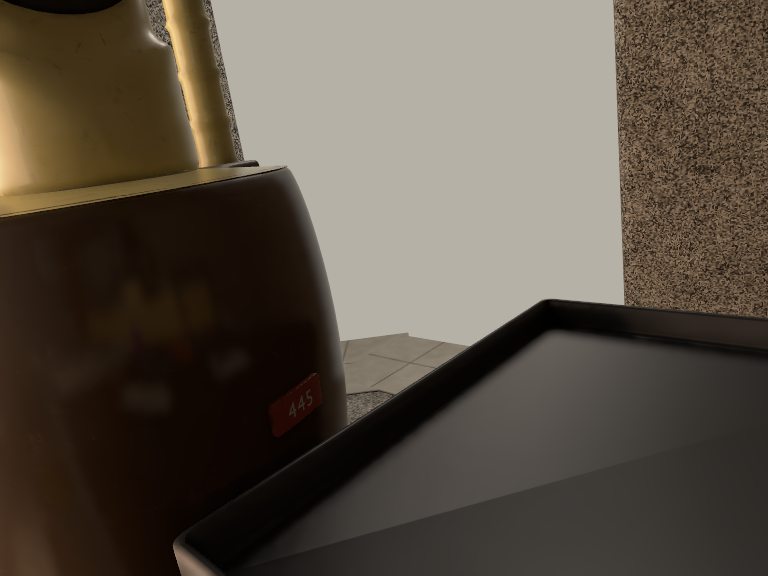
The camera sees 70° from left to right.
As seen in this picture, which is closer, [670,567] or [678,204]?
[670,567]

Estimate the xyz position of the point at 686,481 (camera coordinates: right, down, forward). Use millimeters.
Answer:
(203, 130, 367)

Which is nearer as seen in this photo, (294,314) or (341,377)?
(294,314)

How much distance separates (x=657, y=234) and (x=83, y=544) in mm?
1603

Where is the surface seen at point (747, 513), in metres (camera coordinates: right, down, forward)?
(0.220, 0.137, 0.332)

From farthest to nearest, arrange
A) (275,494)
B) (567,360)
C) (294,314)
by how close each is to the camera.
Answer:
1. (567,360)
2. (294,314)
3. (275,494)

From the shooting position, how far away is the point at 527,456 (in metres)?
0.421

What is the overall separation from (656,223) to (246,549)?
153.4cm

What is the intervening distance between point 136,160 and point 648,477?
0.436 metres

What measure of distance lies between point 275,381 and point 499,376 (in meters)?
0.247

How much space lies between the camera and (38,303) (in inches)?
12.94

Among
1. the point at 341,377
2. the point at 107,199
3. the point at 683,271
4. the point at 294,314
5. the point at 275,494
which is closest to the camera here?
the point at 107,199

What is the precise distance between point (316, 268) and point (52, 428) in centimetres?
23.1

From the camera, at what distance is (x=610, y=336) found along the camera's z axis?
24.21 inches

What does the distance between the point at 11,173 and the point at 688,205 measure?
1.590 m

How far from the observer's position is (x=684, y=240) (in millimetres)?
1552

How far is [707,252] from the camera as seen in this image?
5.027ft

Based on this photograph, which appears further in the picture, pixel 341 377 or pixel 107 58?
pixel 341 377

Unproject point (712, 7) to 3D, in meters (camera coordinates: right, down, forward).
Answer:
(0.819, -0.700, 1.365)

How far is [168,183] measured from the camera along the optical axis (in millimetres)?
393

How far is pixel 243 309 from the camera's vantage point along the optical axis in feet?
1.296

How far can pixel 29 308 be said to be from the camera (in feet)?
1.076

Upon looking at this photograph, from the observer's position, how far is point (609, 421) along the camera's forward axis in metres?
0.451
